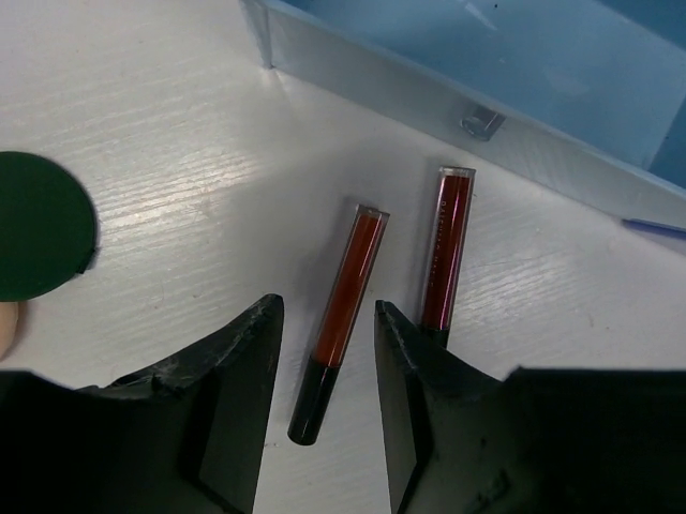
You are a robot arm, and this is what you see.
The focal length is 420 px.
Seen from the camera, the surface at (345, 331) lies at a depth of 17.0 cm.
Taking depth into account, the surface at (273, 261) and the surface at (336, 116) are 6.1 cm apart.
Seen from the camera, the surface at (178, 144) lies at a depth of 15.4 cm.
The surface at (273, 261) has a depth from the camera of 16.9 cm.
